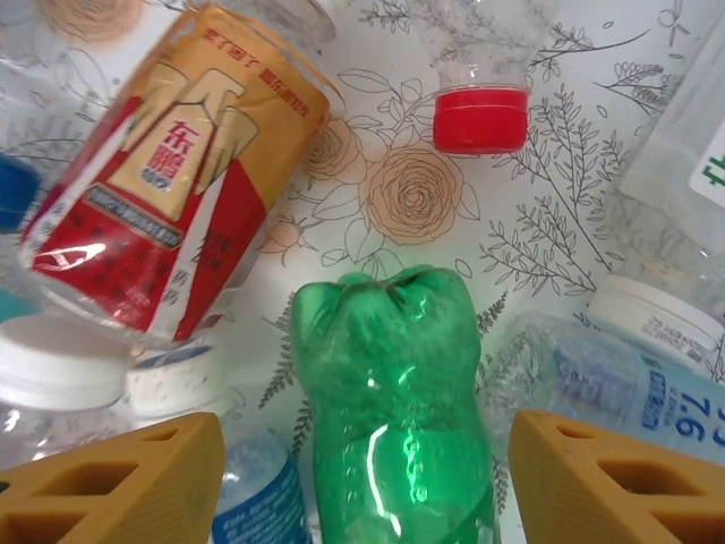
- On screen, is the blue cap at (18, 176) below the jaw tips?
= no
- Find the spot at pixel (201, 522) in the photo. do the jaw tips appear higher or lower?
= higher
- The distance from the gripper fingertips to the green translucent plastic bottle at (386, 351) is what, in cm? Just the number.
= 3.9
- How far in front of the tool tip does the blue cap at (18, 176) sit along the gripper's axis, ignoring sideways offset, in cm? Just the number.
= 7.6
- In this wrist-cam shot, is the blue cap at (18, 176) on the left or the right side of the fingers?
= left
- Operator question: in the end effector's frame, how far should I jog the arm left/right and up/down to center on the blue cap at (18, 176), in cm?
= left by 11.5 / up by 3.6
